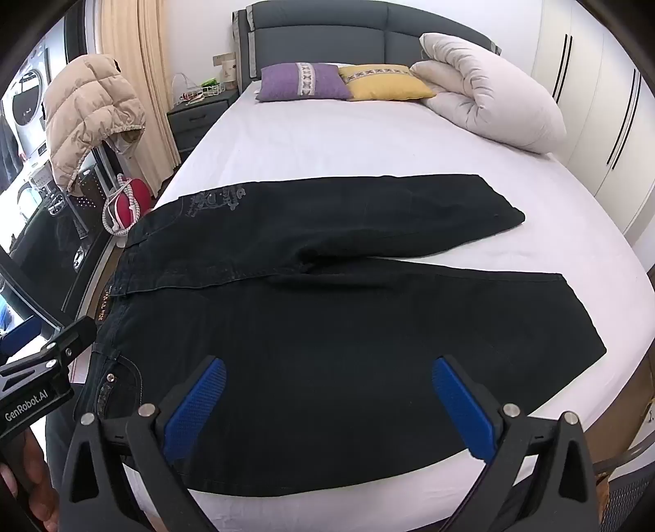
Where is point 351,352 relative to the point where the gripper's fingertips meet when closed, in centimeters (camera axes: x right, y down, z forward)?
(2.3, 3.4, 11.4)

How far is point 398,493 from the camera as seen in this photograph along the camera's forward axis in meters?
0.157

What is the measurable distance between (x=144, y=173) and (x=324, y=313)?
1661mm

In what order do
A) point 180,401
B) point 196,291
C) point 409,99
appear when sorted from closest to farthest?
point 180,401, point 196,291, point 409,99

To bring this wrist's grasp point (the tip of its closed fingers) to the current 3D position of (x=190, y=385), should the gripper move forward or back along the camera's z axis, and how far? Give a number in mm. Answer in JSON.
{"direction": "back", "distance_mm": 46}

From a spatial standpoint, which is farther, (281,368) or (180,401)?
(281,368)

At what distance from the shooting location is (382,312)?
273mm

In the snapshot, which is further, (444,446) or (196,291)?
(196,291)

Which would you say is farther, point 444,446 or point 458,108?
point 458,108

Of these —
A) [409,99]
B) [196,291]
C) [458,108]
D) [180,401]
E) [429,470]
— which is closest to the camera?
[180,401]

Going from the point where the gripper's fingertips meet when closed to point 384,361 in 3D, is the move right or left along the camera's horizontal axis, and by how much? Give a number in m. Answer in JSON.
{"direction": "right", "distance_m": 0.055}

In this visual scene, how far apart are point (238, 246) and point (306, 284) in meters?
0.112

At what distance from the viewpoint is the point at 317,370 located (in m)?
0.230

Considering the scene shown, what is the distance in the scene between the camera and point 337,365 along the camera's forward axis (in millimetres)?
234

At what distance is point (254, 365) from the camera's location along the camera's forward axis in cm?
22.9

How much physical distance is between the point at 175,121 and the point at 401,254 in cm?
197.8

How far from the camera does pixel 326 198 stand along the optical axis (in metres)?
0.396

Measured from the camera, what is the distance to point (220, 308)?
0.869ft

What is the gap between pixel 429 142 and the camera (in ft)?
2.123

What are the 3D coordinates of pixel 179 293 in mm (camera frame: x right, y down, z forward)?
(-180, 15, 273)

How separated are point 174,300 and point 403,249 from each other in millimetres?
301

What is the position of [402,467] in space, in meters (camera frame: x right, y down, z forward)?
(0.066, 0.163, 0.171)

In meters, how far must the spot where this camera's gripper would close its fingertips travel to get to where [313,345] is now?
0.122

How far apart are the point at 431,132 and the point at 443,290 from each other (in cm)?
71.8

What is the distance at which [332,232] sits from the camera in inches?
13.17

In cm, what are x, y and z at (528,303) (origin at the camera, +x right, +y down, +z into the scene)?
(29.5, 3.4, 28.5)

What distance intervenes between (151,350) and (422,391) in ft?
0.946
